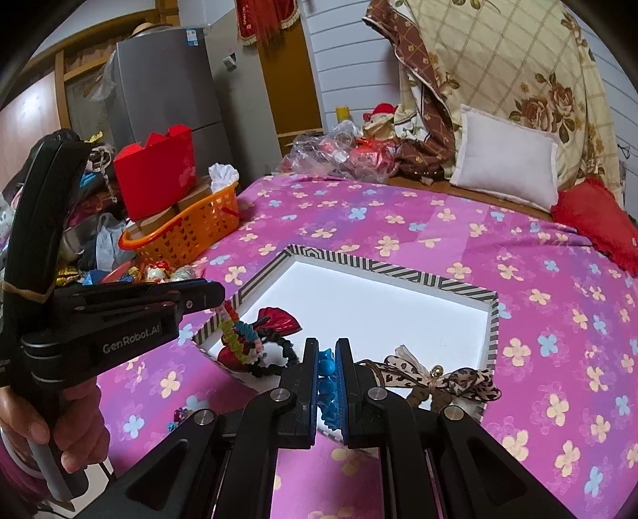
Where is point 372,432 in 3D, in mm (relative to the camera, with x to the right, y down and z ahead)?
(16, 46, 64)

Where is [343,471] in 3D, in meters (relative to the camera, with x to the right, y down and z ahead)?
(0.020, 0.170, 0.175)

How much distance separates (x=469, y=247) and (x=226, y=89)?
175.4cm

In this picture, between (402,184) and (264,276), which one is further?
(402,184)

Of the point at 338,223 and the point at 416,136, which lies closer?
the point at 338,223

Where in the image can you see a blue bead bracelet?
(326, 379)

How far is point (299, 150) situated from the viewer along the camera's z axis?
0.78m

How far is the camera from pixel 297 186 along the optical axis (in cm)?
75.5

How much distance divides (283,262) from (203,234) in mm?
258

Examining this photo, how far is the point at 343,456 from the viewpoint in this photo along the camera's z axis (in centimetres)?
18.7

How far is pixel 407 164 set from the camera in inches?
29.66

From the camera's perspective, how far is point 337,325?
0.31 metres

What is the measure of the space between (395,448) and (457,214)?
21.26 inches

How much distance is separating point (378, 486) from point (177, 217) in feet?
1.77

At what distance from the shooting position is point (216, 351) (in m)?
0.30

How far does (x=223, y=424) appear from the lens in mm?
67

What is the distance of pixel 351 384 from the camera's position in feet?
0.28
